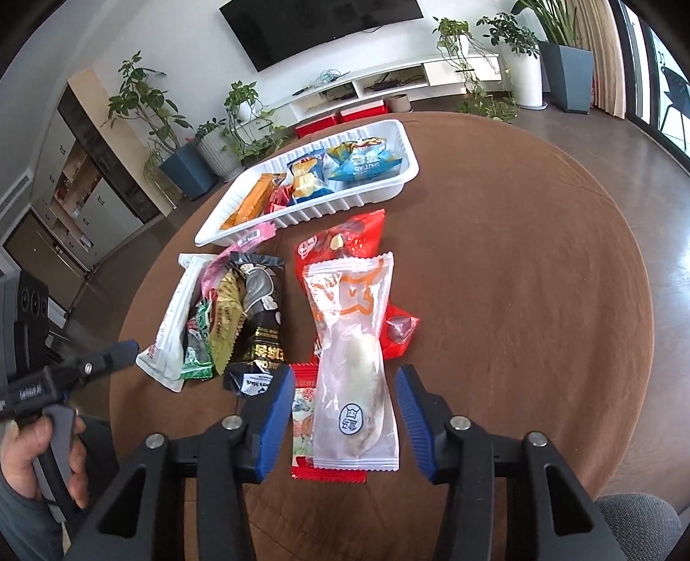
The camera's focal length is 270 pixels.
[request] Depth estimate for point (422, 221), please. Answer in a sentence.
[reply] Relative to the camera, point (422, 221) sits at a depth of 21.8 cm.
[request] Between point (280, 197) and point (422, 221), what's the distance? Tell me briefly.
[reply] Straight-line distance, point (280, 197) to point (422, 221): 17.9 cm.
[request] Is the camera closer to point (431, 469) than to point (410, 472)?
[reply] Yes.
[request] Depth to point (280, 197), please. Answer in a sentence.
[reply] Relative to the camera, point (280, 197) sits at a depth of 31.5 cm.
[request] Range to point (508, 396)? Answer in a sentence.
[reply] The estimated depth of point (508, 396) from the camera is 11.1 cm.
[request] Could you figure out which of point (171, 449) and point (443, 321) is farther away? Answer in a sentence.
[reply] Between point (171, 449) and point (443, 321), the object deeper in the scene is point (443, 321).
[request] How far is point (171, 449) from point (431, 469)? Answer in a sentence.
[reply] The direct distance between point (171, 449) and point (431, 469) works out to 7.5 cm.
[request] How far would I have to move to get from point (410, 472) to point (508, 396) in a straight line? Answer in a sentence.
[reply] A string stretched from point (410, 472) to point (508, 396) would measure 6.2 cm.
